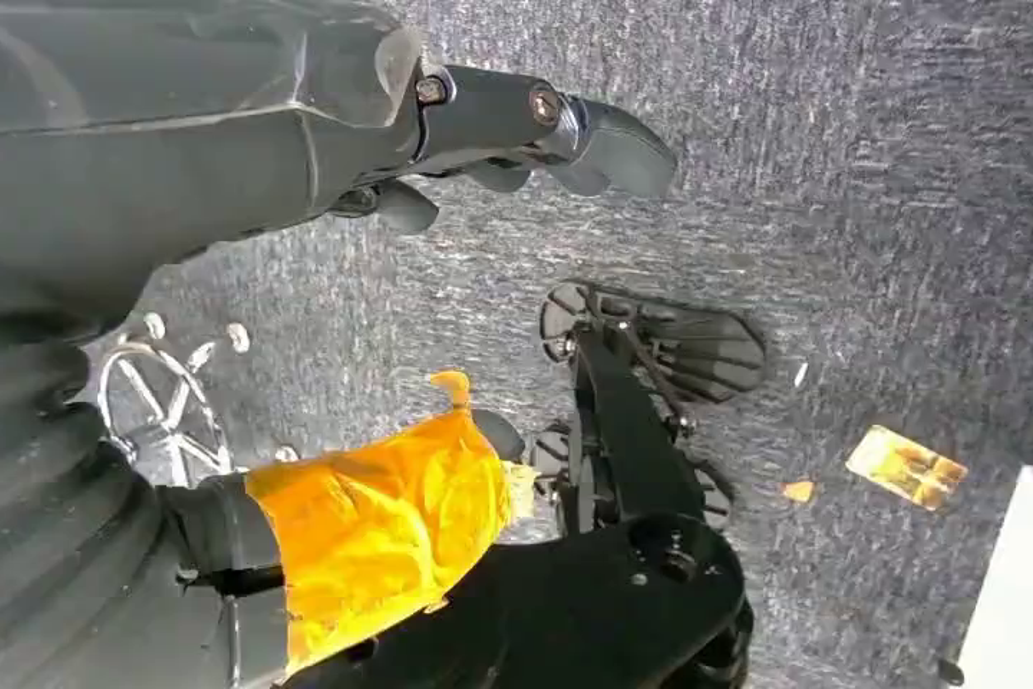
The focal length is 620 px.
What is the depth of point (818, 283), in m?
0.57
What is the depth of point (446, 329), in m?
0.77
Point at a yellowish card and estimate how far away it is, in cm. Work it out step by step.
Location: (907, 465)
Edge pixels: (894, 492), (918, 443)
Span in pixels = sqrt((918 - 894)**2 + (492 - 443)**2) = 55 px
True span ~ 5.4 cm
Depth = focal length * true span / span in pixels = 620 * 5.4 / 55 = 60.9 cm
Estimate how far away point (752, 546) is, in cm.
67.6
